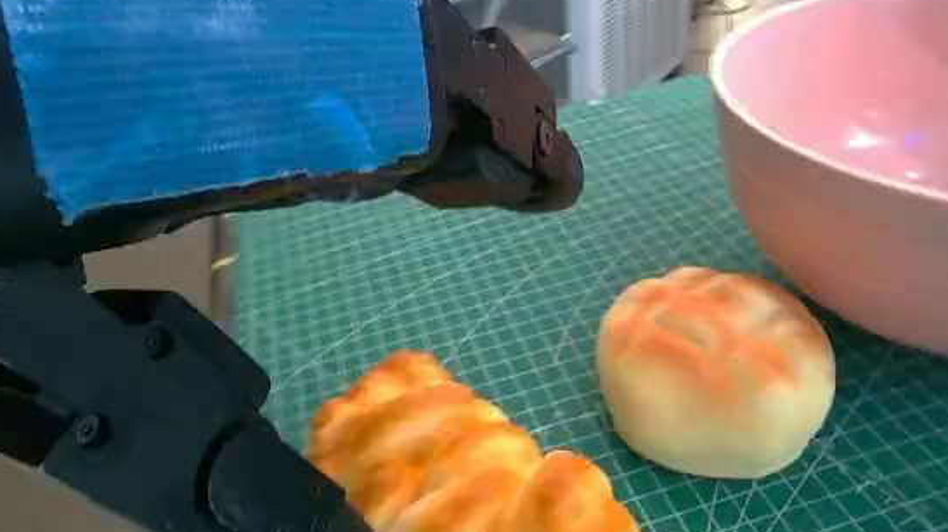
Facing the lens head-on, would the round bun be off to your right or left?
left
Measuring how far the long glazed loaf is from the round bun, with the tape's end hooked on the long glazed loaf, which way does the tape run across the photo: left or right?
right
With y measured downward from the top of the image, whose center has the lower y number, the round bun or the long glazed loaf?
the round bun
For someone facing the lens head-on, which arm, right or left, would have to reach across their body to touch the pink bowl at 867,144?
right
